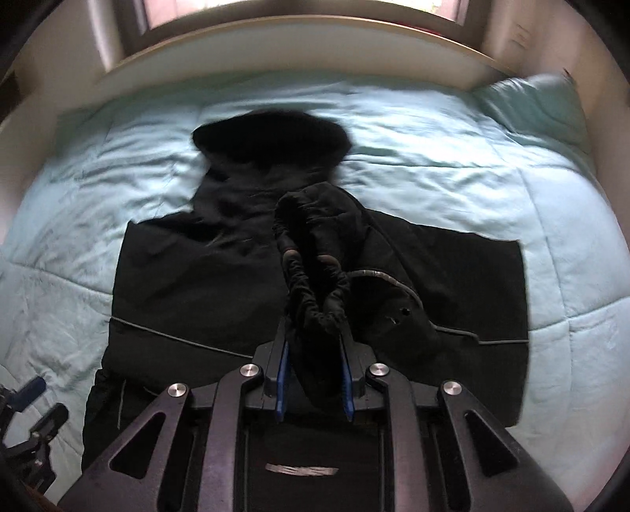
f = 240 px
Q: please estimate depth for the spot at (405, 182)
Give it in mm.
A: roughly 398 mm
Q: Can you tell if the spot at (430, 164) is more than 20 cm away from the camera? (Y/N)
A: Y
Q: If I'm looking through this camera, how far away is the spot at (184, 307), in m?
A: roughly 0.274 m
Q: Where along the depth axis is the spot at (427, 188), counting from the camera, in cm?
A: roughly 39.1 cm
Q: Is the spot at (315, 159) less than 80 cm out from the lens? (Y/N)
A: Y
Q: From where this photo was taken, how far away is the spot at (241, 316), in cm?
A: roughly 27.6 cm
